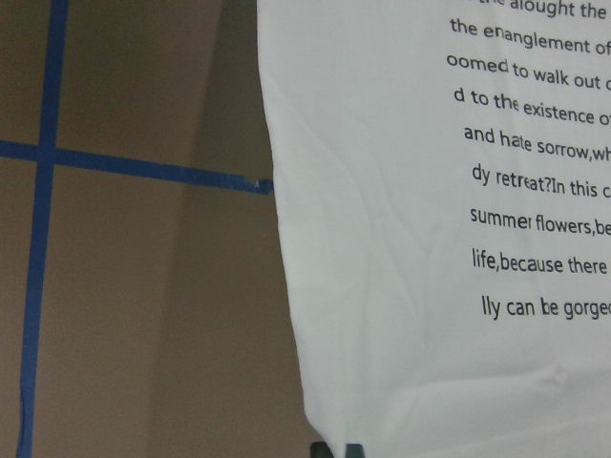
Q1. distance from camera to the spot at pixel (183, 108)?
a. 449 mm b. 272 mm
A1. b

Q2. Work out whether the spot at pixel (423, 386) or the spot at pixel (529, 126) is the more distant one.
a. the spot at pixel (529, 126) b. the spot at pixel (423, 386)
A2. a

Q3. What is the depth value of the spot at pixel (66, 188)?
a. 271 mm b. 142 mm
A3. a

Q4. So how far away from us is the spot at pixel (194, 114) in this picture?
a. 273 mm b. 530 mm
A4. a

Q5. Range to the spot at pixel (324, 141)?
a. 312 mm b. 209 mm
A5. b

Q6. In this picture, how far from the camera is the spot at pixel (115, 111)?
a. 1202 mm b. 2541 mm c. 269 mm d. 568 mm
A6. c

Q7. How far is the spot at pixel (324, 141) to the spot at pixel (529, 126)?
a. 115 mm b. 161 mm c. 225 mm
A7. a

